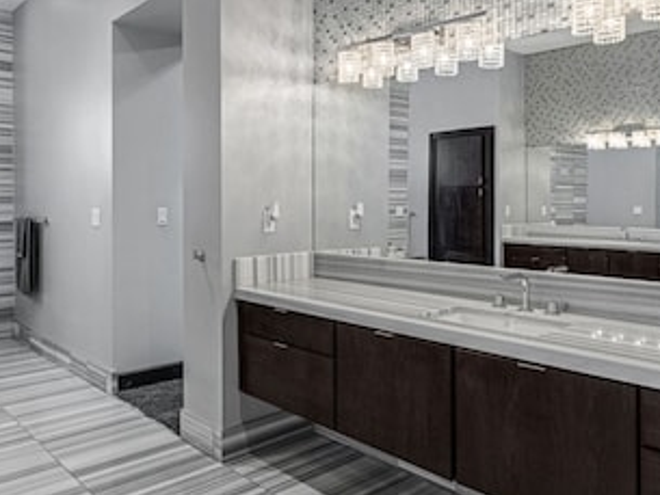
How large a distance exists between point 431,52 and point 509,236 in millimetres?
949

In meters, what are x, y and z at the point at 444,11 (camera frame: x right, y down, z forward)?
(0.52, -1.11, 2.85)

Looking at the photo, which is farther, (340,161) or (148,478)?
(340,161)

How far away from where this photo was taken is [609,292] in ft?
8.06

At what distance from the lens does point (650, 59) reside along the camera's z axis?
7.77ft

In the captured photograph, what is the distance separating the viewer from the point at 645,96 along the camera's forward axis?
2423 millimetres

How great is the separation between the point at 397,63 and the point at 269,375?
1674 mm

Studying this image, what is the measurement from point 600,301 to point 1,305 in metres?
4.86

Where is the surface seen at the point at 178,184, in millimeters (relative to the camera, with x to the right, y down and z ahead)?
(-1107, -456, 4171)

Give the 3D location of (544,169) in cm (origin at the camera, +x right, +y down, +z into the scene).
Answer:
(88, -34, 267)

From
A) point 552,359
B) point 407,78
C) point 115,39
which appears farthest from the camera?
point 115,39

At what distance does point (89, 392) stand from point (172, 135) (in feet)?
6.10

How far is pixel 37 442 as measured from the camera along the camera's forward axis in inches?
121

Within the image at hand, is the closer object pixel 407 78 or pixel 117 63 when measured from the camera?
pixel 407 78

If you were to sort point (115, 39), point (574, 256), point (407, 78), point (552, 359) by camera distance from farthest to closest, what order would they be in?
point (115, 39) → point (407, 78) → point (574, 256) → point (552, 359)

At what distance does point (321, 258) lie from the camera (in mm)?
3370

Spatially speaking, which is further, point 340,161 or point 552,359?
point 340,161

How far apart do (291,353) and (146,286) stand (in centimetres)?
165

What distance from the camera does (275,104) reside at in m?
3.17

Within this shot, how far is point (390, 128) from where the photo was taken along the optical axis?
3.17 m

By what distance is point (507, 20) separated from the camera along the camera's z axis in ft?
8.70

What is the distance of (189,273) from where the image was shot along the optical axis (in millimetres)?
3165

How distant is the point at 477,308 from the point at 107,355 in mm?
2504
